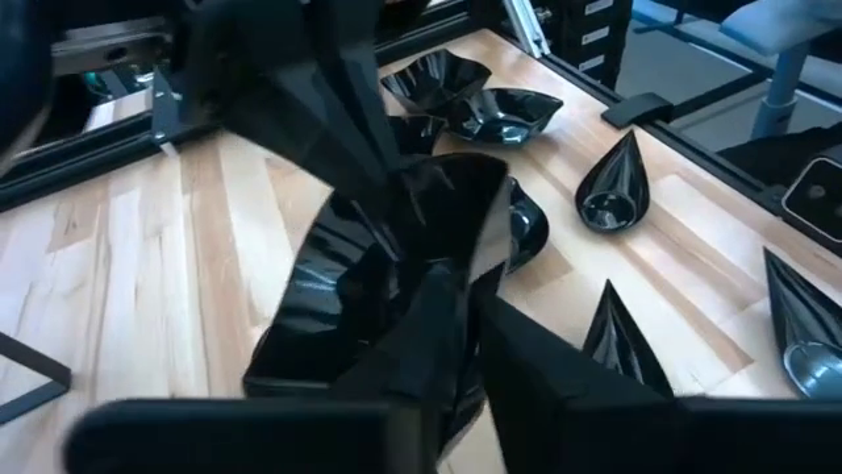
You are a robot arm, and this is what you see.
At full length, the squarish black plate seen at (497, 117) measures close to 9 centimeters.
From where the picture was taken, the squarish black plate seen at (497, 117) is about 39 centimeters away.
